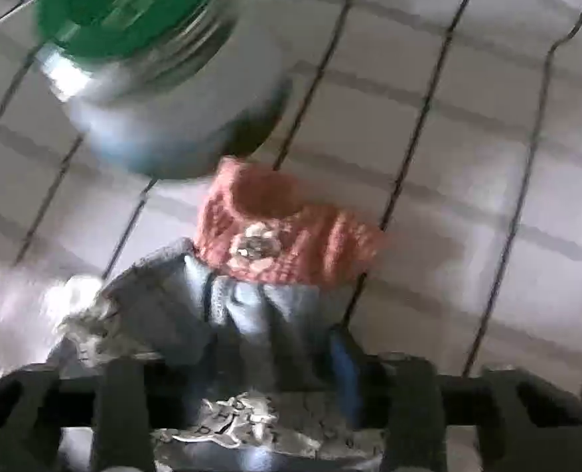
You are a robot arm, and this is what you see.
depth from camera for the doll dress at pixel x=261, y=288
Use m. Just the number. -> 0.132
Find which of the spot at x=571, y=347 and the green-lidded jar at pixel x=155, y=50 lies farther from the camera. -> spot at x=571, y=347
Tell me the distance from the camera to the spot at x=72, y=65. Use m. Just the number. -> 0.133
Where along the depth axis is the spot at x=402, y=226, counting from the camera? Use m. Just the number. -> 0.187
